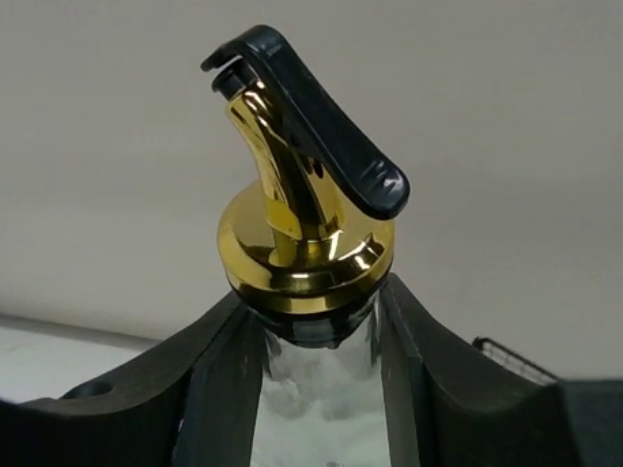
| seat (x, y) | not in frame |
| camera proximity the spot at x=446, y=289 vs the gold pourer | the gold pourer |
